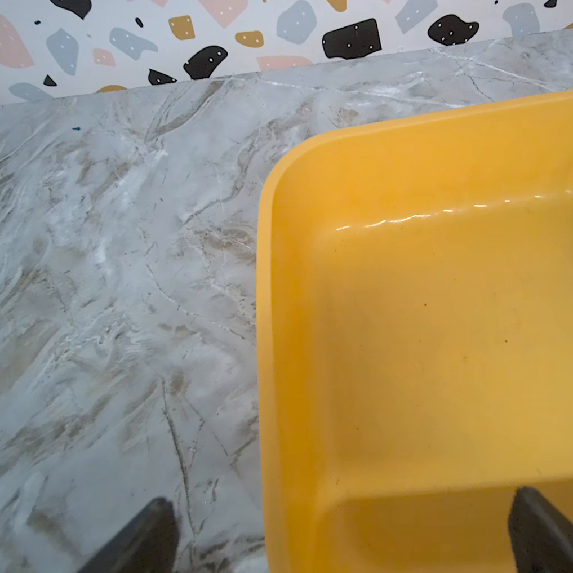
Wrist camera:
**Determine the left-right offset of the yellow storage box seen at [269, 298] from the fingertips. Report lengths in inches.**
left by 1.2 in

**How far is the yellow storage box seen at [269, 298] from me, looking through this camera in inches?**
about 7.1 in

